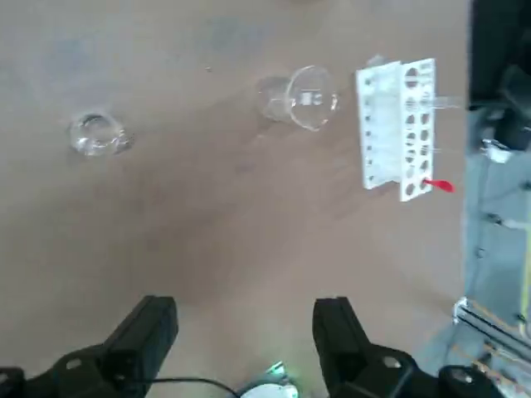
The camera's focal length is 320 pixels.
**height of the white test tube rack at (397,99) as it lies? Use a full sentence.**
The white test tube rack at (397,99) rises 0.100 m from the tabletop.

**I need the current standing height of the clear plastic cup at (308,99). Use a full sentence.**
In this pose, the height of the clear plastic cup at (308,99) is 0.101 m.

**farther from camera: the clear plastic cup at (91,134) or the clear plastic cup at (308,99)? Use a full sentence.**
Ranking the clear plastic cup at (91,134) and the clear plastic cup at (308,99) by depth, the farther comes out as the clear plastic cup at (308,99).

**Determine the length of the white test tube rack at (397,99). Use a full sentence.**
A ruler laid along the white test tube rack at (397,99) would read about 0.252 m.

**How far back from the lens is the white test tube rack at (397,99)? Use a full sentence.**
In camera coordinates, the white test tube rack at (397,99) has a depth of 0.499 m.

